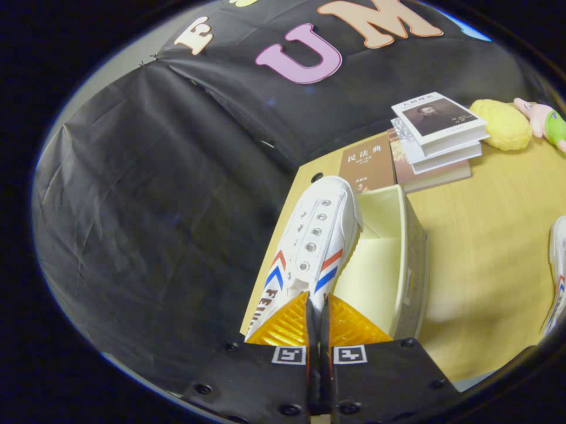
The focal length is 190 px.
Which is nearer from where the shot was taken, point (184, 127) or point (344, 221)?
point (344, 221)

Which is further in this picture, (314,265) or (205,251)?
(205,251)

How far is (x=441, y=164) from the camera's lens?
27.8 cm

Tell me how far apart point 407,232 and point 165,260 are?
2.477ft

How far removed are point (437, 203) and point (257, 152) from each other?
2.695 ft

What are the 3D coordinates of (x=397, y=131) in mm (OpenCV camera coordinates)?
(291, -254, 407)

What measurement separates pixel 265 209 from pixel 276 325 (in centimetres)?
84.7

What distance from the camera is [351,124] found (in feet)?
2.362

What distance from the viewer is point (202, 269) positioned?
70.4 centimetres

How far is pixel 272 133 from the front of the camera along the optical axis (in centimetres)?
88.4

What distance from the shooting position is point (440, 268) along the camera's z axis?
0.753 ft

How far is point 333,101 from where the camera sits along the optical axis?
25.80 inches

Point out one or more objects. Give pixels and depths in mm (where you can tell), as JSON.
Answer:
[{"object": "white canvas shoe", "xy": [311, 244], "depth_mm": 144}, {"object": "wooden table", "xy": [492, 259]}, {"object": "yellow plush toy", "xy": [503, 124]}, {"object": "brown book", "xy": [366, 167], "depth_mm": 466}, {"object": "open pale-yellow storage box", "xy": [404, 259], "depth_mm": 145}]

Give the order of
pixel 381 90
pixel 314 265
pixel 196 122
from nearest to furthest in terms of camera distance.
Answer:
1. pixel 314 265
2. pixel 381 90
3. pixel 196 122

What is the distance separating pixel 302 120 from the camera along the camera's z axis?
78.4cm

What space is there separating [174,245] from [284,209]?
0.469 metres

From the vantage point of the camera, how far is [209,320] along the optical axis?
64.5 cm

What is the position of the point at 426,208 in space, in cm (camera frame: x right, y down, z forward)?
(28.3, -1.1, 30.9)
